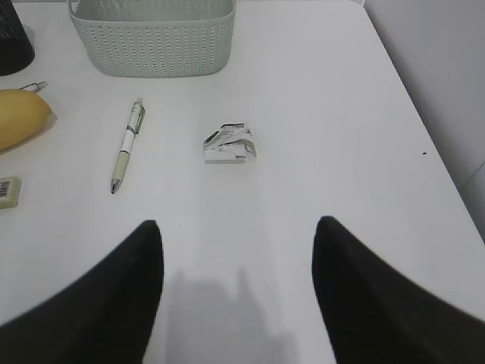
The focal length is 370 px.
you're the gripper. is the waste paper at (x=229, y=143) less than 30 inches from your fingertips?
Answer: yes
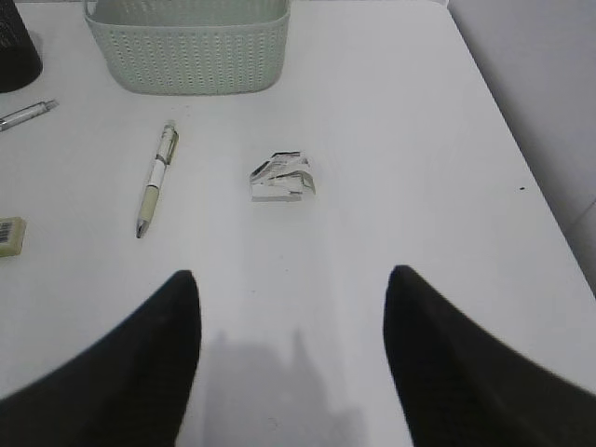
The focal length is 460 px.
you're the gripper. is the waste paper at (x=281, y=178) less than 6 inches from your fingertips?
Answer: no
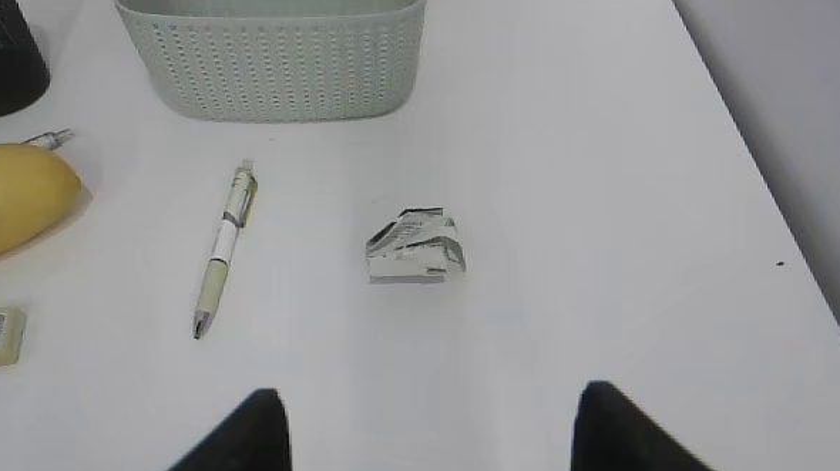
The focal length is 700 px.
you're the gripper. is the paper at (x=415, y=248) less than 9.5 inches from your fingertips?
Answer: no
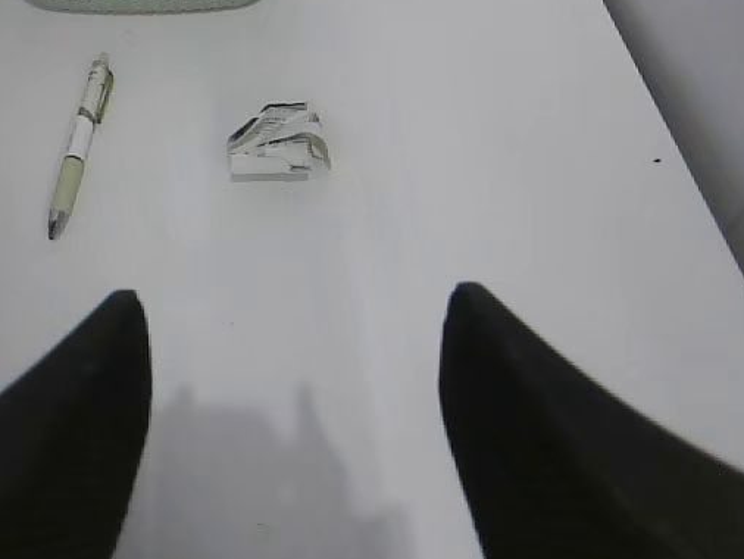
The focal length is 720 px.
you're the gripper. is the waste paper at (x=280, y=144) less than 7 inches from your fingertips?
Answer: no
